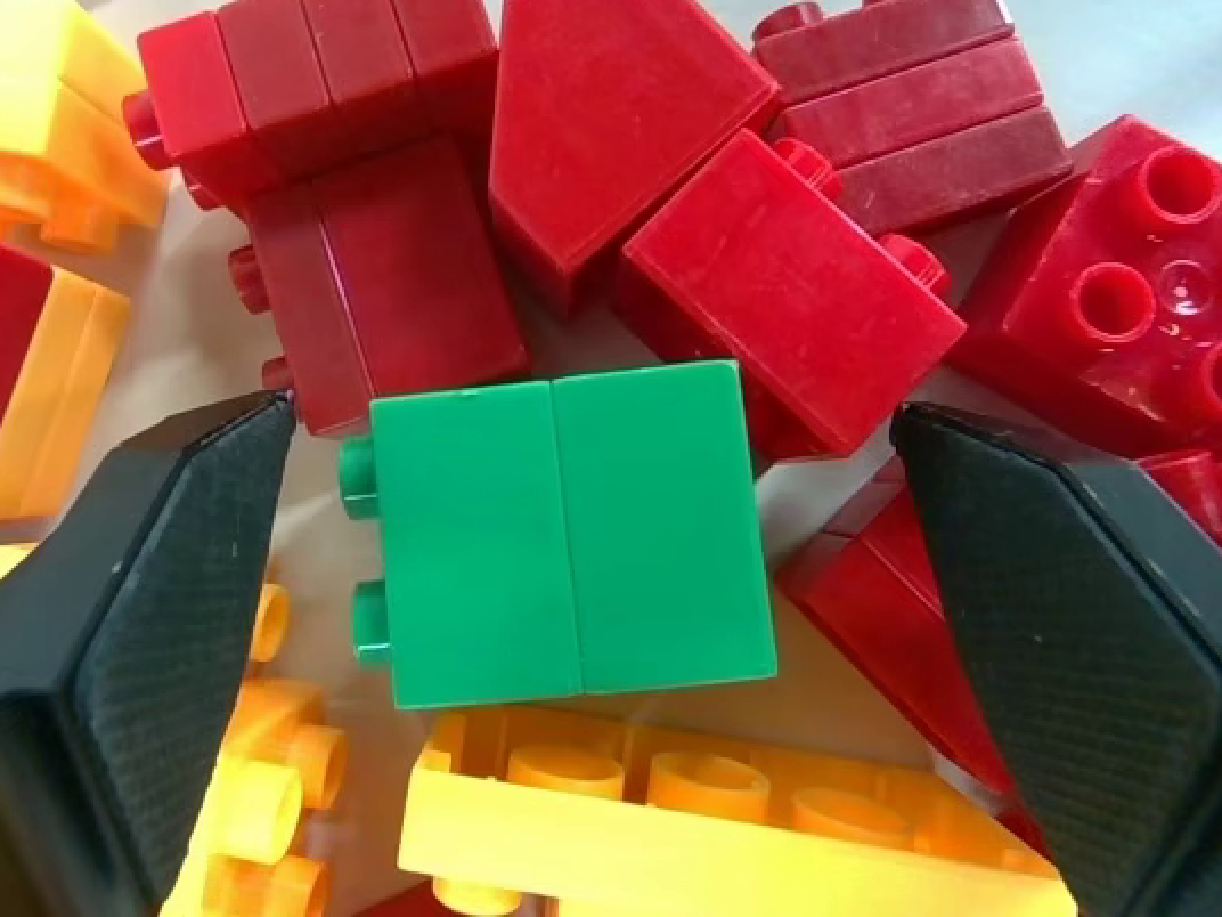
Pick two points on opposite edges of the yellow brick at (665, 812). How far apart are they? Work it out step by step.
Physical span: about 6.1 cm
Edge pixels: (406, 812), (981, 812)
Span in pixels = 981 - 406 = 575 px
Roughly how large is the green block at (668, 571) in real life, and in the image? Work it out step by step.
Physical span: about 3.0 cm
Edge pixels: (647, 370), (681, 685)
Span in pixels = sqrt((681 - 647)^2 + (685 - 370)^2) = 317 px
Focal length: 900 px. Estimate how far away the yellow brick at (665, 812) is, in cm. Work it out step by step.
Depth = focal length * physical span / span in pixels = 900 * 6.1 / 575 = 9.5 cm
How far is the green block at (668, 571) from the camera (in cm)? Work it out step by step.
Depth = focal length * physical span / span in pixels = 900 * 3.0 / 317 = 8.5 cm
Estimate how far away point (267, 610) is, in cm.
11.1
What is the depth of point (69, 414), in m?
0.112
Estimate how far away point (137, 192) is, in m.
0.117
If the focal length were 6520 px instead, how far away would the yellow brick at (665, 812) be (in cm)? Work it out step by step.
Depth = focal length * physical span / span in pixels = 6520 * 6.1 / 575 = 69.2 cm
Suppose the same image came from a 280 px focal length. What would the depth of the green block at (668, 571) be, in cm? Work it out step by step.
Depth = focal length * physical span / span in pixels = 280 * 3.0 / 317 = 2.6 cm
